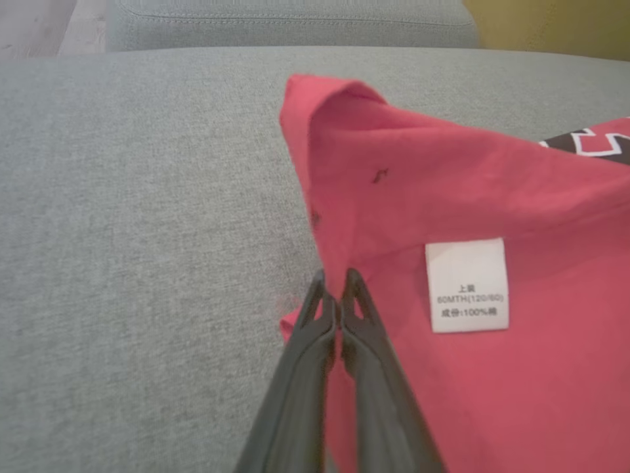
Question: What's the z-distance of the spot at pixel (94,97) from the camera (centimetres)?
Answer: About 19.2 cm.

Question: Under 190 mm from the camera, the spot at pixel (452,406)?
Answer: Yep

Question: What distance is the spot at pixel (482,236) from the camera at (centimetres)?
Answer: Roughly 10.9 cm.

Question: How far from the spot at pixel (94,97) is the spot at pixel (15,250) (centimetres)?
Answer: Estimated: 11.1 cm.

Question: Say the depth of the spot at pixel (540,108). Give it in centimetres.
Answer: Looks like 22.5 cm.

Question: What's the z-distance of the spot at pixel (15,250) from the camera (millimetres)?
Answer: It's roughly 123 mm from the lens.

